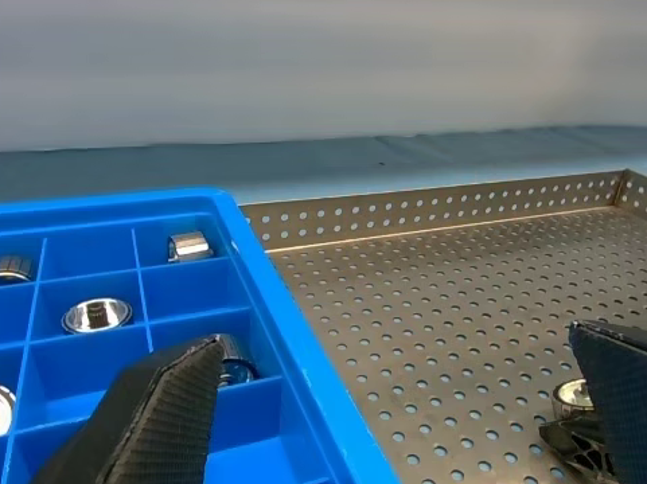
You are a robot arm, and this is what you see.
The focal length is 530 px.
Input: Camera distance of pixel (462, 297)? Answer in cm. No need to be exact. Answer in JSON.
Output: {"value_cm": 37}
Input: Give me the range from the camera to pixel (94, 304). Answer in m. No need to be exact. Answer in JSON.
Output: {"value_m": 0.27}
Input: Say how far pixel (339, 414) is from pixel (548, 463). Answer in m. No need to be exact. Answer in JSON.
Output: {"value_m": 0.13}
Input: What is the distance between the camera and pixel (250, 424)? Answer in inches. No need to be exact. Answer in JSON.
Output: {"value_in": 9}
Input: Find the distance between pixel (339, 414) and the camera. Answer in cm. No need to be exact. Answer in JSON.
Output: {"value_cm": 18}
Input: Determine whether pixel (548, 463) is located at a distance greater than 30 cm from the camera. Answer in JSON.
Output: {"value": false}
